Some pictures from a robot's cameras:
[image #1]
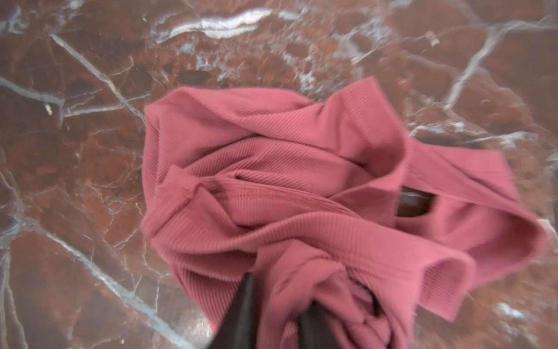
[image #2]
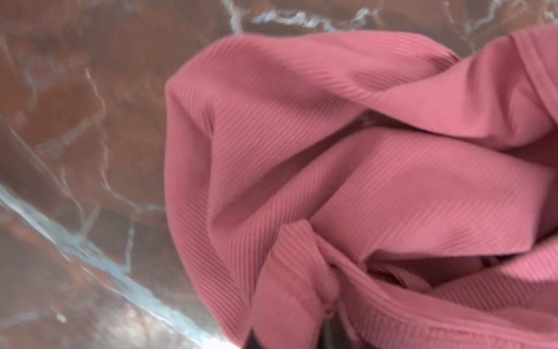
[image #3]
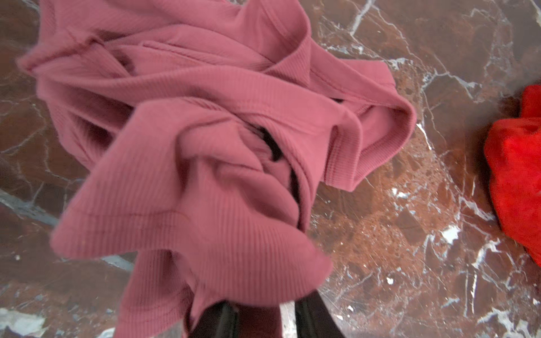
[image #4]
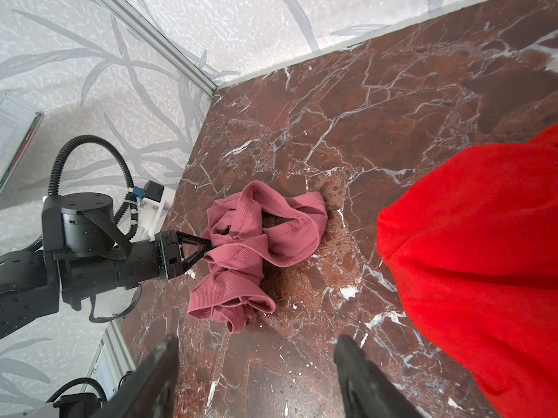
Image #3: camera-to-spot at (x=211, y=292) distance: 7 cm
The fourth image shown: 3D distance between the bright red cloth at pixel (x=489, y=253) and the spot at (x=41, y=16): 83 cm
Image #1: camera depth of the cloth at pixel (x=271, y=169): 13 cm
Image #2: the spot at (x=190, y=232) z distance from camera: 11 cm
